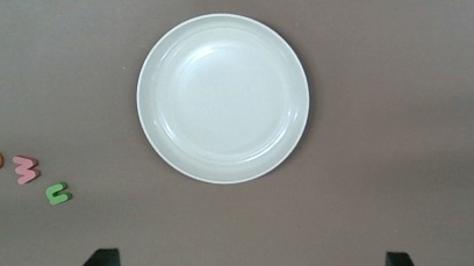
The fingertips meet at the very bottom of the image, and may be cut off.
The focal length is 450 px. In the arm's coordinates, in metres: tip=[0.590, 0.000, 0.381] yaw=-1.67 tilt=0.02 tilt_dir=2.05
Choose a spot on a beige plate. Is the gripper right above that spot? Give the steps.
Beige plate: at (223, 98)
Where the gripper would land: (279, 108)
Error right in the picture ≈ -0.066 m
Error up in the picture ≈ 0.013 m
Picture right, in the arm's axes = (cos(yaw), sin(yaw)) = (cos(-1.67), sin(-1.67)) = (-0.099, -0.995)
Picture up, in the arm's axes = (-sin(yaw), cos(yaw)) = (0.995, -0.099)
Move = error right × picture right + error up × picture up = -0.066 × (-0.099, -0.995) + 0.013 × (0.995, -0.099) = (0.019, 0.064) m
New position = tip + move = (0.590, 0.000) + (0.019, 0.064) = (0.609, 0.064) m
Distance to move = √(0.019² + 0.064²) = 0.067 m
Lined up (within 0.02 m)? 0.067 ≥ 0.02, so no
